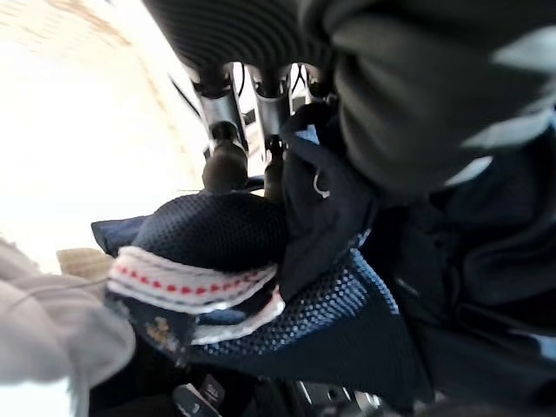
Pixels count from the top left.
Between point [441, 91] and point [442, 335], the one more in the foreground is point [441, 91].
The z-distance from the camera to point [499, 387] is 8.1 centimeters.
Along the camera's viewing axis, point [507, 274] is 7.4 centimeters out.
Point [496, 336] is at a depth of 7.6 centimeters.
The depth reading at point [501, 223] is 7.3 centimeters.
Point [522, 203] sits 7.0 centimeters from the camera.
